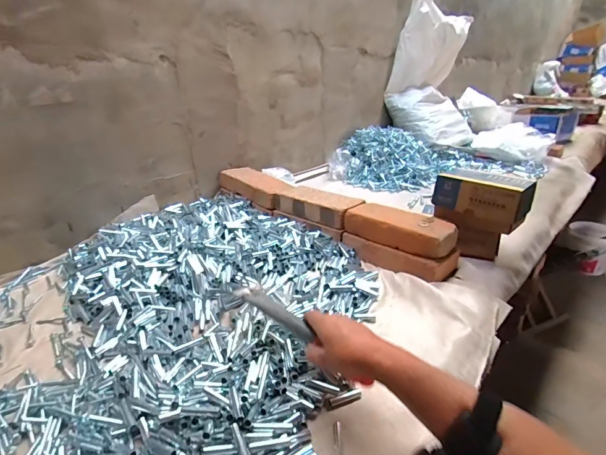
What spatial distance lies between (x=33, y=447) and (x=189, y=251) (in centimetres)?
41.4

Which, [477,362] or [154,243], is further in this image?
[154,243]

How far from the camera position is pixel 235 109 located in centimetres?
108.7

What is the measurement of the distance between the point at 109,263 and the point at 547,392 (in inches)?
51.29

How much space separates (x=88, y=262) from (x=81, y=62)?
439 mm

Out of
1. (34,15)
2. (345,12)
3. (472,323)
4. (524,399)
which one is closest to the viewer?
(472,323)

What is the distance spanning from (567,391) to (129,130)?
149.4 centimetres

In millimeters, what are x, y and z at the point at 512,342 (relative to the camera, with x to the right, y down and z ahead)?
(710, 391, 1192)

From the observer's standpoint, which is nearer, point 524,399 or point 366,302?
point 366,302

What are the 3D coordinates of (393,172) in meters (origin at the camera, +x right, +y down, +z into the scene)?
(0.354, -0.217, 1.380)

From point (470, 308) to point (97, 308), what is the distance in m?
0.672

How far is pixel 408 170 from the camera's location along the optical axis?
53.91 inches

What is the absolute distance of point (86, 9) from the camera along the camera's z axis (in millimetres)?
737

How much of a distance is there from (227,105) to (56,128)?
0.447 m

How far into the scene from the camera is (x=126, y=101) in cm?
86.6

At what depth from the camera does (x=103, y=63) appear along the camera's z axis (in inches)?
31.59

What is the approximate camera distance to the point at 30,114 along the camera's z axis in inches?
28.81

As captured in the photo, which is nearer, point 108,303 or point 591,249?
point 108,303

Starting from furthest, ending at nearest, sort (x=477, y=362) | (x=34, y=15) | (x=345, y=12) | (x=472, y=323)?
(x=345, y=12), (x=34, y=15), (x=472, y=323), (x=477, y=362)

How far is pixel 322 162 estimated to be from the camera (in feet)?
4.906

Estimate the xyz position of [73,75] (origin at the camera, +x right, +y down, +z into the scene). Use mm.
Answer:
(-503, -332, 769)

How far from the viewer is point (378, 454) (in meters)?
0.399

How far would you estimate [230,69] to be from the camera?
3.385ft
